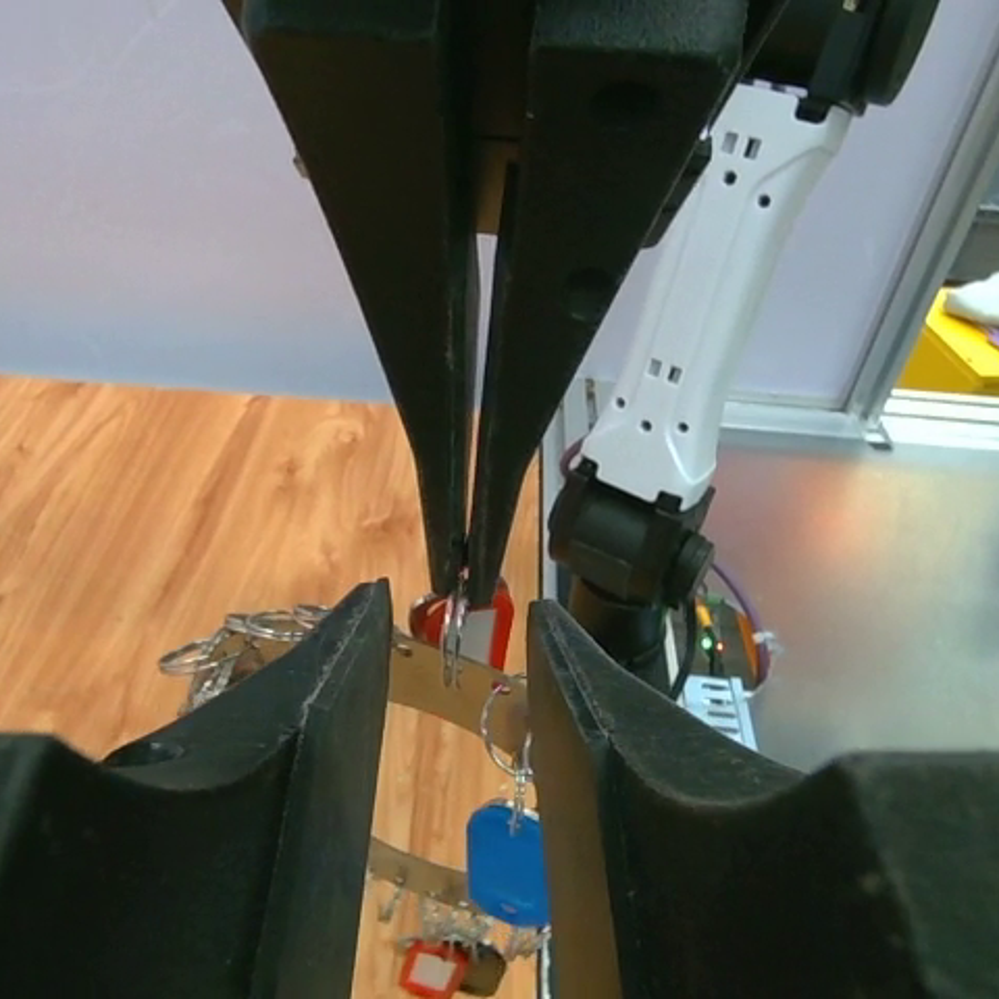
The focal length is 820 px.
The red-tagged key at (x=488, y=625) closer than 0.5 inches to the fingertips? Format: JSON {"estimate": false}
